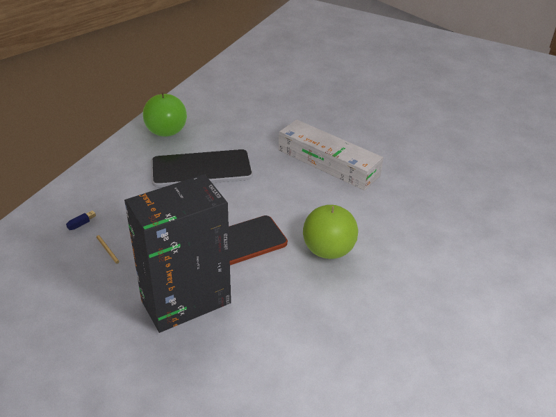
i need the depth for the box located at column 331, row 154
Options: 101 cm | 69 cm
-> 101 cm
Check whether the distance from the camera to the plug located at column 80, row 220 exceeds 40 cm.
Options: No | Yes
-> Yes
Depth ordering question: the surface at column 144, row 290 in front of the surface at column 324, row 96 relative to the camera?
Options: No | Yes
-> Yes
